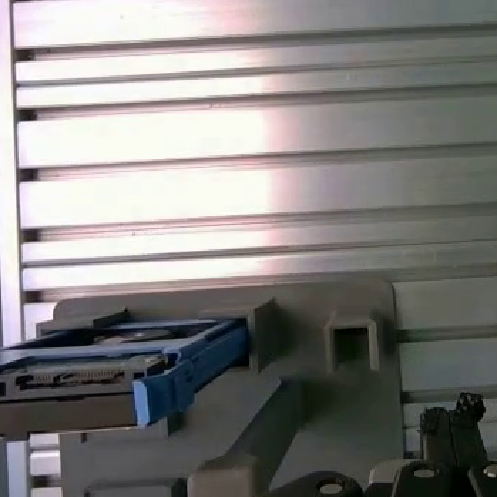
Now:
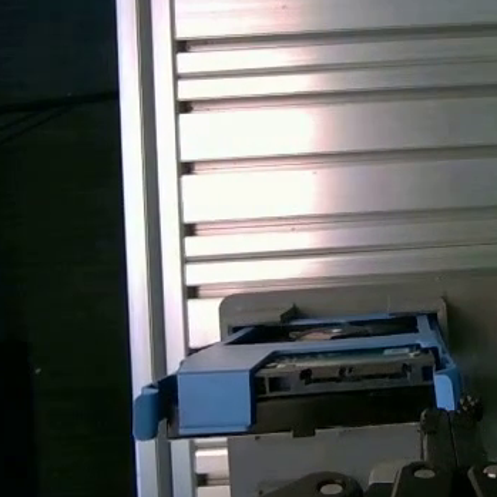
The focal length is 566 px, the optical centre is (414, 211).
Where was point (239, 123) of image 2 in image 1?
[78, 130]
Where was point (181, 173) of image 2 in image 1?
[20, 179]
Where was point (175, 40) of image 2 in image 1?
[15, 49]
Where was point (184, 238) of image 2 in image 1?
[22, 244]
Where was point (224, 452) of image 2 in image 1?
[56, 453]
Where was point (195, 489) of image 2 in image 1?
[30, 490]
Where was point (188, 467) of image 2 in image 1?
[23, 469]
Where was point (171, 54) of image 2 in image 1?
[10, 63]
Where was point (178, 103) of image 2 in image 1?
[18, 111]
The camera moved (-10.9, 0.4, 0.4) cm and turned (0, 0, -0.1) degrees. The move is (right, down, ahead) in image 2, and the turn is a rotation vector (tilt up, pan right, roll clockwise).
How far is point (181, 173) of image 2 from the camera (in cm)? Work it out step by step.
Match in image 1: (20, 179)
Lens distortion: too large to triangulate
Depth ≈ 36.3 cm
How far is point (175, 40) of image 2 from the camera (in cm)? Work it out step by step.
Match in image 1: (15, 49)
Lens distortion: too large to triangulate
Depth ≈ 36.3 cm
